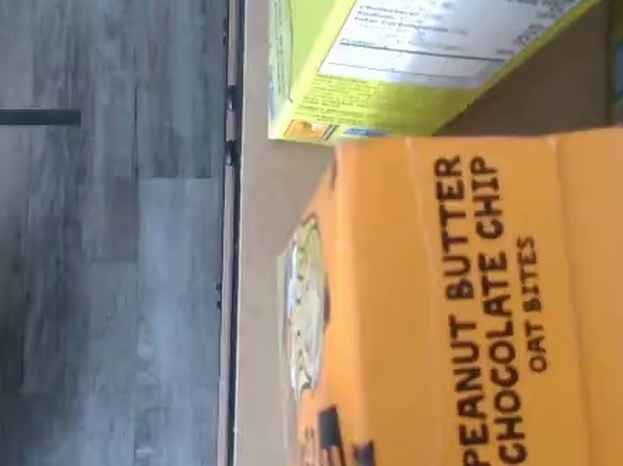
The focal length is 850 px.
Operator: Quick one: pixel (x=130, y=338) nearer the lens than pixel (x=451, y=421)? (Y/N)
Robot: N.
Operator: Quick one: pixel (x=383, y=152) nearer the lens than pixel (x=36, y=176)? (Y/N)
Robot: Y.
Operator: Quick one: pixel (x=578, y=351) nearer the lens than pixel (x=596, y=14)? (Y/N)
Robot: Y.
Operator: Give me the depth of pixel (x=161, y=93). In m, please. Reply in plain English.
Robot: From the lens, pixel (x=161, y=93) is about 1.017 m away.
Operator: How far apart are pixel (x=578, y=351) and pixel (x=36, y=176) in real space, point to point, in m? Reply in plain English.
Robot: The Euclidean distance from pixel (x=578, y=351) to pixel (x=36, y=176) measures 0.931 m.
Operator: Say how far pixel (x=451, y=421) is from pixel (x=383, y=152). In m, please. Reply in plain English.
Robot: A string stretched from pixel (x=451, y=421) to pixel (x=383, y=152) would measure 0.042 m.
